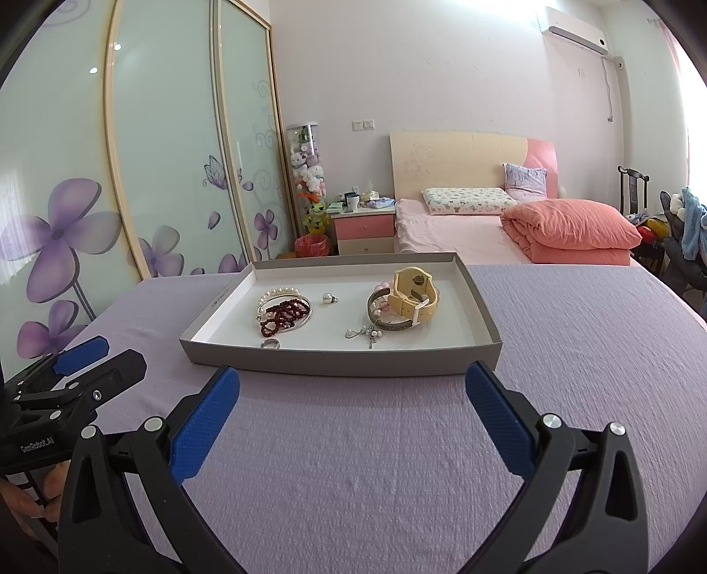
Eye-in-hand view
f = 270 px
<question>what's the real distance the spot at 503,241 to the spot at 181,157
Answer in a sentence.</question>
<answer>A string stretched from the spot at 503,241 to the spot at 181,157 would measure 1.65 metres.</answer>
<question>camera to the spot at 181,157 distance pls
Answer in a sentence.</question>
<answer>In camera coordinates, the spot at 181,157 has a depth of 0.97 metres.</answer>
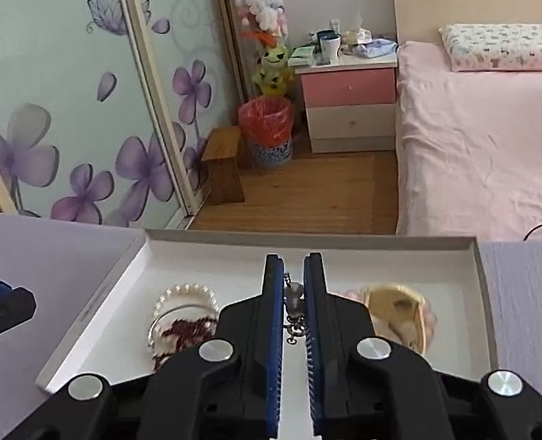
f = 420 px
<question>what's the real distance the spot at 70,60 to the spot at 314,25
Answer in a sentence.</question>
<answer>A string stretched from the spot at 70,60 to the spot at 314,25 would measure 1.36 metres.</answer>
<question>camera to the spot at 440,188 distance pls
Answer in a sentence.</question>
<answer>In camera coordinates, the spot at 440,188 has a depth of 0.95 metres.</answer>
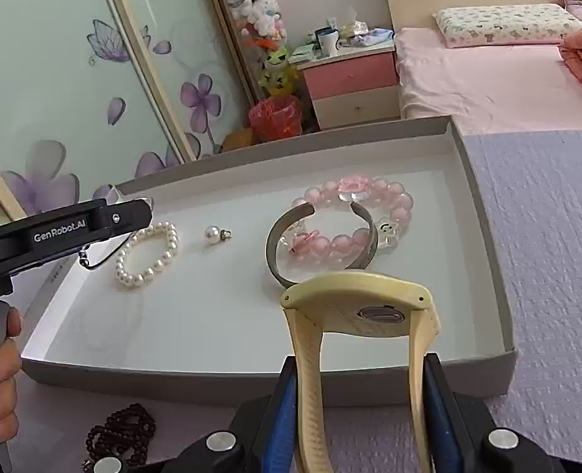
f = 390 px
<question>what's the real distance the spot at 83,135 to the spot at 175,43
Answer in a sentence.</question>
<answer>A string stretched from the spot at 83,135 to the spot at 175,43 would measure 0.71 metres.</answer>
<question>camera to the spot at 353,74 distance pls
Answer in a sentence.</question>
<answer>In camera coordinates, the spot at 353,74 has a depth of 1.74 metres.</answer>
